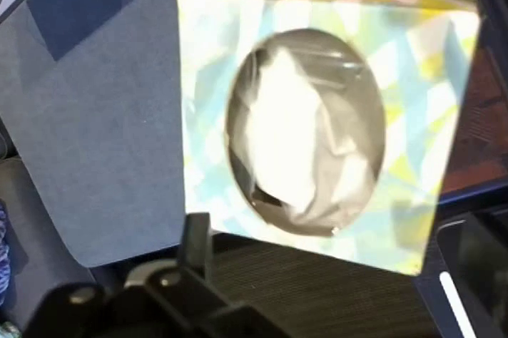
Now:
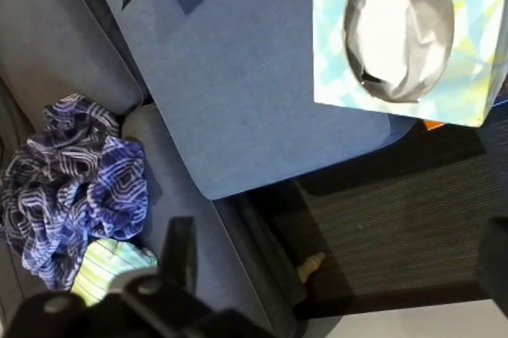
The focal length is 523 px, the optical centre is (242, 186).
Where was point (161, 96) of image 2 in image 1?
[26, 149]
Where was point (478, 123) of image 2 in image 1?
[414, 271]
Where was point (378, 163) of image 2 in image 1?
hidden
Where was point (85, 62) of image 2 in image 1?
out of view
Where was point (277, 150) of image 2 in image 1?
[161, 215]
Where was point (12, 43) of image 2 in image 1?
out of view
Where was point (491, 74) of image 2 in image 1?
[436, 208]
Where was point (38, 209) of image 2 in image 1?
out of view
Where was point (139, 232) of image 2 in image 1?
out of view
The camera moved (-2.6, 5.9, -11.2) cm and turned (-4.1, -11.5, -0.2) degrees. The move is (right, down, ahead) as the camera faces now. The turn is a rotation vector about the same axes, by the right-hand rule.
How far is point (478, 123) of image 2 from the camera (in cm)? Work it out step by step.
Same point in image 1: (414, 271)
Lens distortion: small
With the camera's turn undone = (414, 271) rotated by (4.1, 11.5, 0.2) degrees = (538, 240)
Parallax in y = 240 - 123 = 117 px
Pixels from centre = 240 - 186 = 54 px
Depth = (focal length × move down - pixels from centre × move ahead) / parallax = (523 × 5.9 - 54 × (-11.2)) / 117 = (3085.7 - (-604.8)) / 117 = 3690.5 / 117 = 31.5 cm
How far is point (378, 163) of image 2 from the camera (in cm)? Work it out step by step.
Same point in image 1: hidden, so can't triangulate
Depth ≈ 144.6 cm
